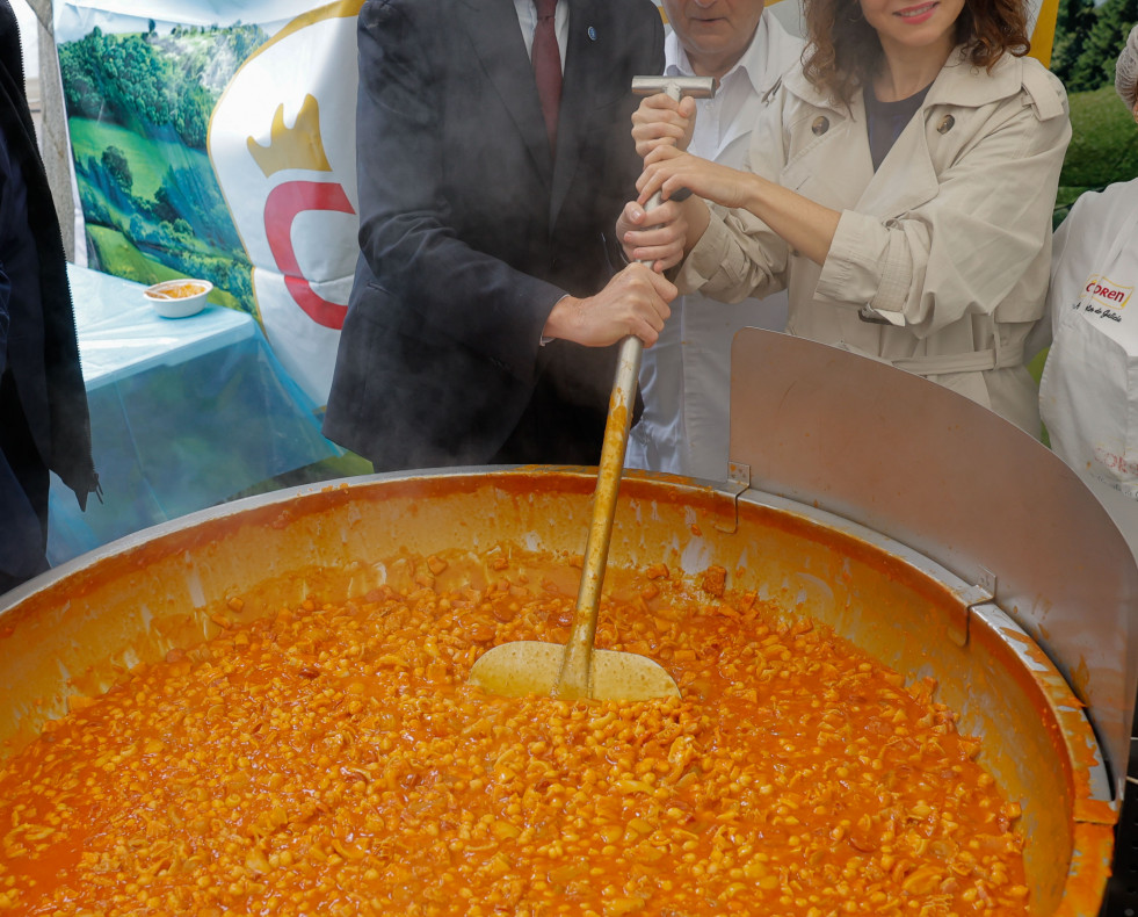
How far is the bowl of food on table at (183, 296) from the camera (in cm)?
370.2
